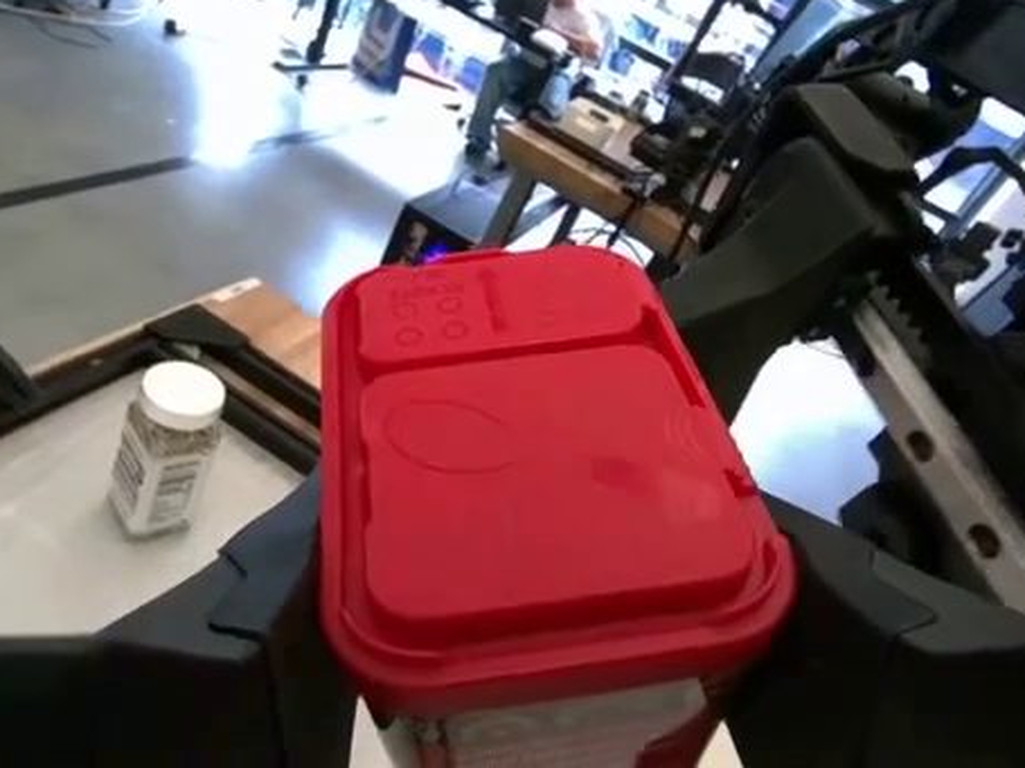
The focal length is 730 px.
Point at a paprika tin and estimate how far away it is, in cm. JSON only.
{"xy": [539, 487], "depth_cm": 7.6}
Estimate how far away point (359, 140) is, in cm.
377.3
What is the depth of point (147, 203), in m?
2.436
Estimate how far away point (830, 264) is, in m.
0.145
